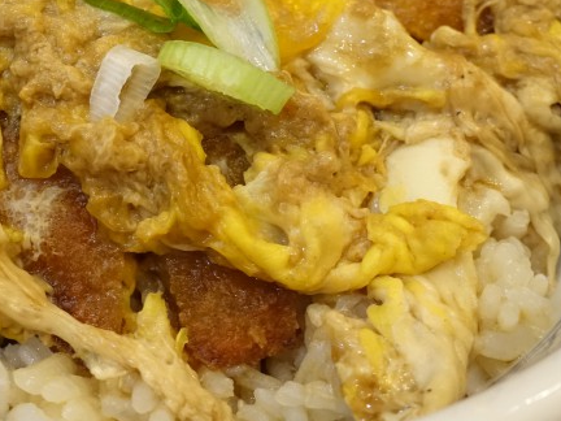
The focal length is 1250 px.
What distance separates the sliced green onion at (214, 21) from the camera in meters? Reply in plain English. The sliced green onion at (214, 21) has a depth from the camera of 0.155 m.
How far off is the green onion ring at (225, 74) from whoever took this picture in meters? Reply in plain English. The green onion ring at (225, 74) appears at a camera distance of 0.148 m.
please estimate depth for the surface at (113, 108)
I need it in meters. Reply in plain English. The surface at (113, 108) is at a depth of 0.150 m.
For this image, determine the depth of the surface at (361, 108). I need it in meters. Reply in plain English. Measured from the camera, the surface at (361, 108) is 0.158 m away.
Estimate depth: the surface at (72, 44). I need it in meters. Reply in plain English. The distance between the camera and the surface at (72, 44) comes out to 0.153 m.
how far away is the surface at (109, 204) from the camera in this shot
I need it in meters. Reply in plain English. The distance from the camera to the surface at (109, 204) is 0.149 m.
